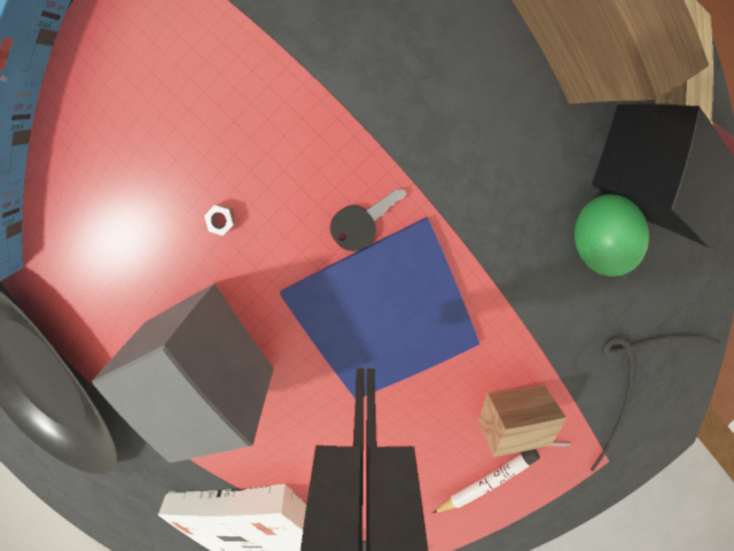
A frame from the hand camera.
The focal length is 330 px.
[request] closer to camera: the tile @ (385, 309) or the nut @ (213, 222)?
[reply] The nut.
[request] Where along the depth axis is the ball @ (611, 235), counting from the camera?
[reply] 12.3 cm.
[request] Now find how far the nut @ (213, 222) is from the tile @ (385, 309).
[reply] 9.6 cm.
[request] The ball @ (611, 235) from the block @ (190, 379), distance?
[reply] 19.3 cm.
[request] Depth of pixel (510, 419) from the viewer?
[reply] 17.6 cm.
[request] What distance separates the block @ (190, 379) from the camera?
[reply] 11.2 cm.
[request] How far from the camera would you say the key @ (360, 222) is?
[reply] 14.9 cm.
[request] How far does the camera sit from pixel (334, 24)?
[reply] 11.6 cm.
